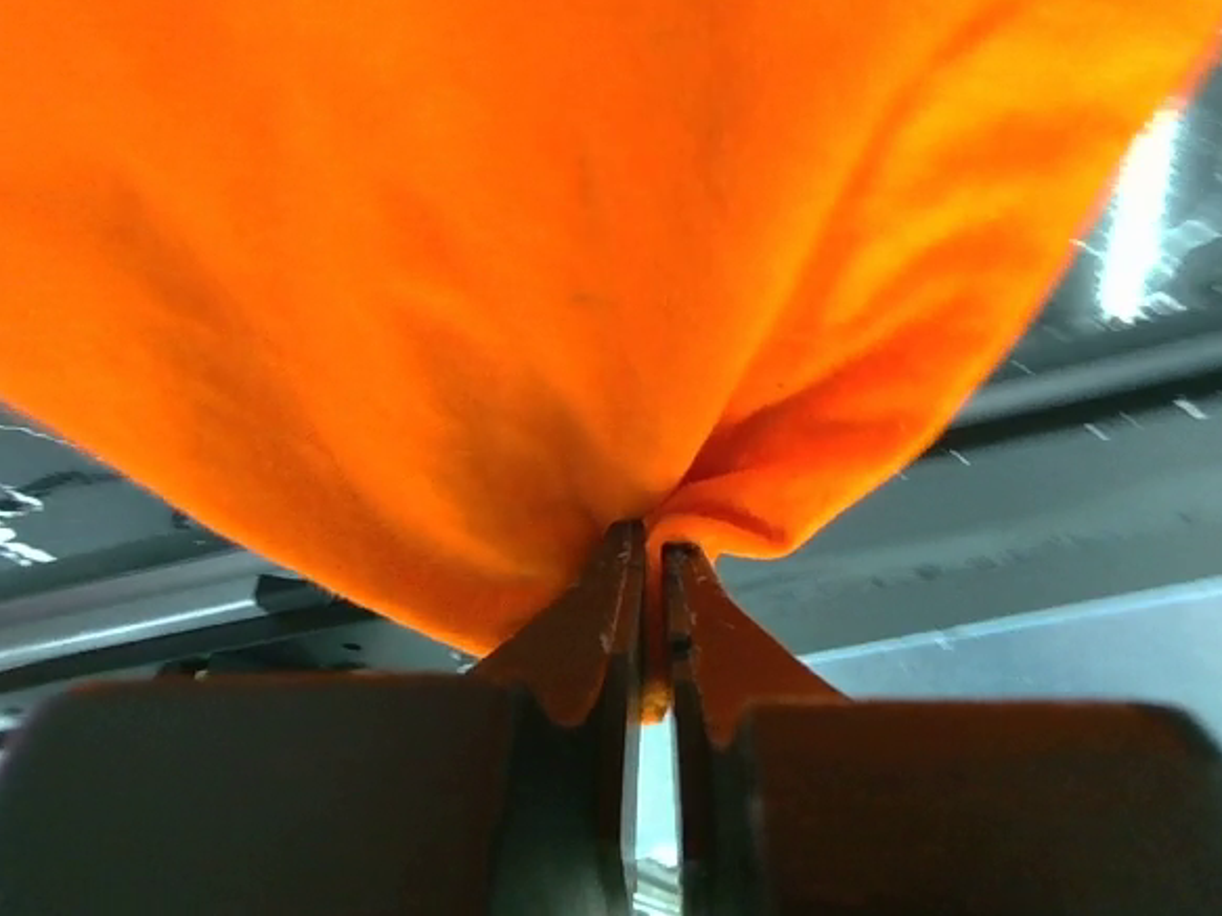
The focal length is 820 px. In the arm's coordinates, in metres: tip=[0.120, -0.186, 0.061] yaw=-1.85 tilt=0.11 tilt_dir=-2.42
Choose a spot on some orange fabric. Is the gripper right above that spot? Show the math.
Orange fabric: pixel (437, 246)
Going straight down, the gripper lands at: (654, 479)
Offset right in the picture: about -0.036 m
Offset up in the picture: about 0.036 m
Picture right, in the arm's axes = (cos(yaw), sin(yaw)) = (cos(-1.85), sin(-1.85)) = (-0.276, -0.961)
Picture up, in the arm's axes = (-sin(yaw), cos(yaw)) = (0.961, -0.276)
Move = offset right * picture right + offset up * picture up = -0.036 * (-0.276, -0.961) + 0.036 * (0.961, -0.276) = (0.045, 0.025) m
Target = tip + move = (0.120, -0.186) + (0.045, 0.025) = (0.165, -0.161) m
Distance to move = sqrt(0.045^2 + 0.025^2) = 0.051 m
Lined up (within 0.02 m)? 0.051 >= 0.02, so no
